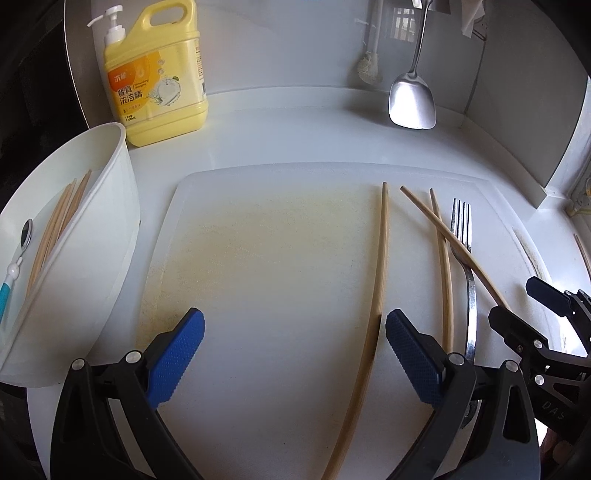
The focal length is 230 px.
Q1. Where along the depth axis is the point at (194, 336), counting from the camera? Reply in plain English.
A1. Along the camera's viewing axis, the point at (194, 336) is 95mm out.

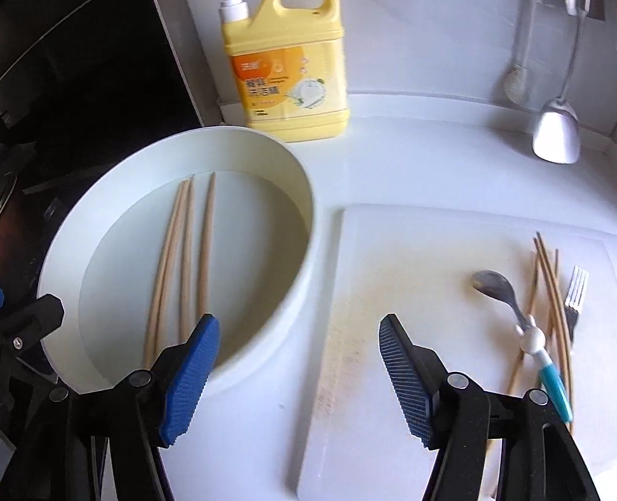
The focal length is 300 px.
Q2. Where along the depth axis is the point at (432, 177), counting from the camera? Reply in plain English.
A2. Along the camera's viewing axis, the point at (432, 177) is 320mm out.

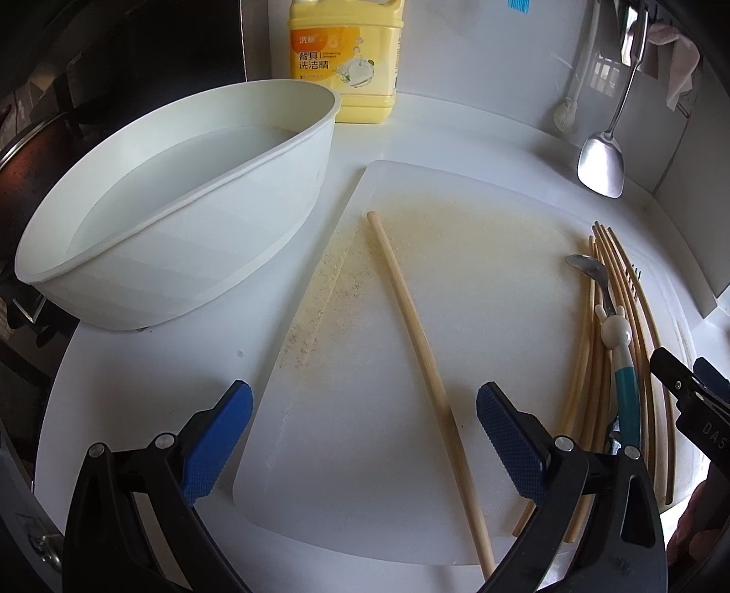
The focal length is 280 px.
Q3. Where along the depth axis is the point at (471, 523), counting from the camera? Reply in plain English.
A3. Along the camera's viewing axis, the point at (471, 523) is 82mm out.

